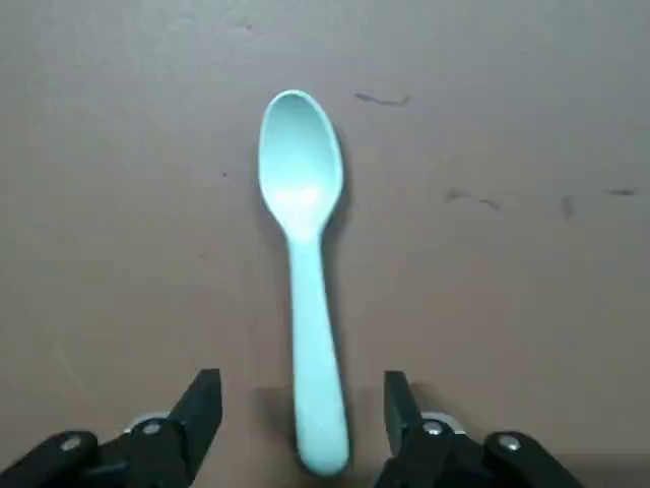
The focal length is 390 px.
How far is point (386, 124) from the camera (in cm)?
15.5
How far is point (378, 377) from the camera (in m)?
0.165
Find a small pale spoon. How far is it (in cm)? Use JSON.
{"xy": [301, 233], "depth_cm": 15.5}
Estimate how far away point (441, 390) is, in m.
0.161
